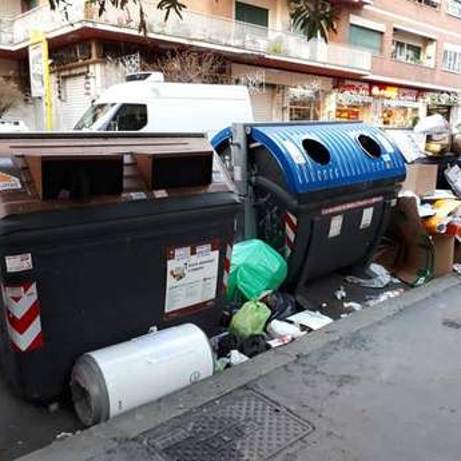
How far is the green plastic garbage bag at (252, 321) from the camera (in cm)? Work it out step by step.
Endpoints: (231, 318), (269, 318)
Actual size ≈ 26.6 cm
Size in the image = 269 - 231 = 38 px
Focal length ≈ 530 px
Depth = focal length × actual size / size in the image = 530 × 26.6 / 38 = 371.0 cm
